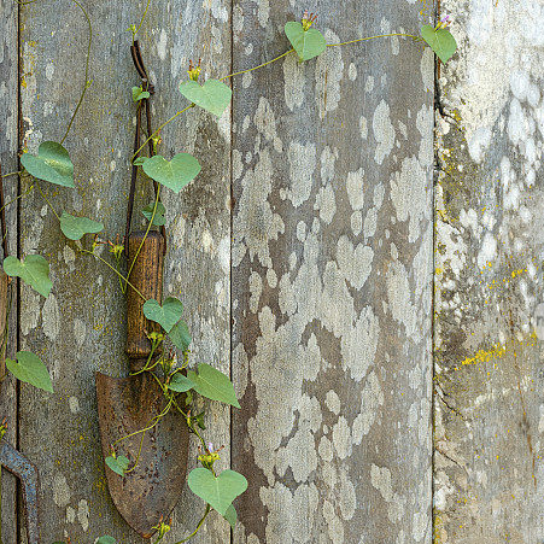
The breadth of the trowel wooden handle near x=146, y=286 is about 25 millimeters.
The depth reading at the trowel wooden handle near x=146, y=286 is 628 millimeters.
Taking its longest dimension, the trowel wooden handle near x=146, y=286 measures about 106 millimeters.
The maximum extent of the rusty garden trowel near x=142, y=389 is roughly 393 millimeters.
